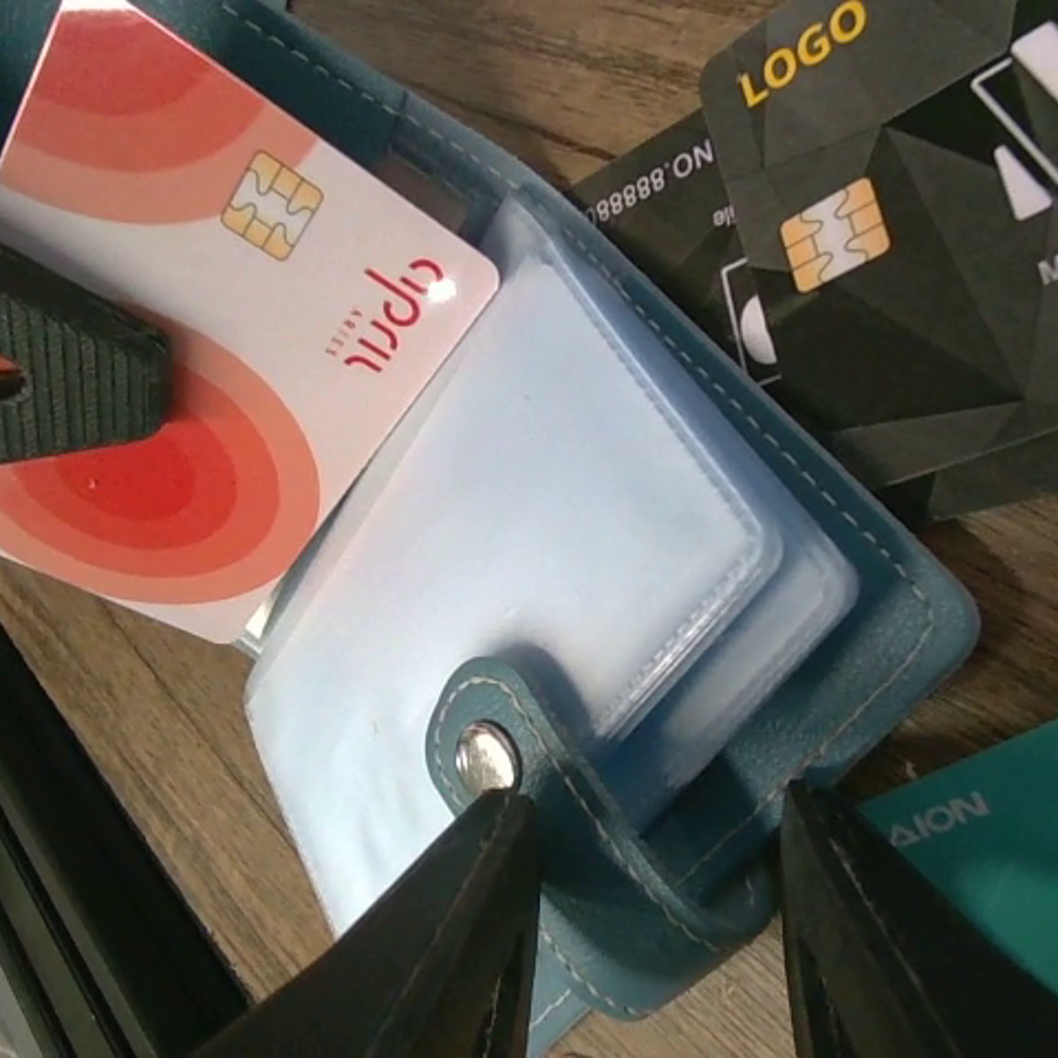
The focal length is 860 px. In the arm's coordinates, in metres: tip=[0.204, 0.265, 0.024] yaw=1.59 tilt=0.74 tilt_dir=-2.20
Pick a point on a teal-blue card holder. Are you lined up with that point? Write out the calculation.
Teal-blue card holder: pixel (646, 904)
Going straight down, the gripper lands at: (660, 839)
Offset right in the picture ≈ 0.004 m
Offset up in the picture ≈ -0.004 m
Picture right, in the arm's axes = (cos(yaw), sin(yaw)) = (cos(1.59), sin(1.59)) = (-0.019, 1.000)
Picture up, in the arm's axes = (-sin(yaw), cos(yaw)) = (-1.000, -0.019)
Move = offset right × picture right + offset up × picture up = 0.004 × (-0.019, 1.000) + (-0.004) × (-1.000, -0.019) = (0.004, 0.004) m
Goal = tip + move = (0.204, 0.265) + (0.004, 0.004) = (0.208, 0.269) m
Distance to move = √(0.004² + 0.004²) = 0.006 m
Lined up (within 0.02 m)? 0.006 < 0.02, so yes
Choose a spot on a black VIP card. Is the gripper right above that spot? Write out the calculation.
Black VIP card: pixel (1030, 214)
Going straight down, the gripper lands at: (660, 839)
Offset right in the picture ≈ 0.036 m
Offset up in the picture ≈ 0.064 m
Picture right, in the arm's axes = (cos(yaw), sin(yaw)) = (cos(1.59), sin(1.59)) = (-0.019, 1.000)
Picture up, in the arm's axes = (-sin(yaw), cos(yaw)) = (-1.000, -0.019)
Move = offset right × picture right + offset up × picture up = 0.036 × (-0.019, 1.000) + 0.064 × (-1.000, -0.019) = (-0.065, 0.035) m
Goal = tip + move = (0.204, 0.265) + (-0.065, 0.035) = (0.139, 0.300) m
Distance to move = √((-0.065)² + 0.035²) = 0.074 m
Lined up (within 0.02 m)? 0.074 ≥ 0.02, so no
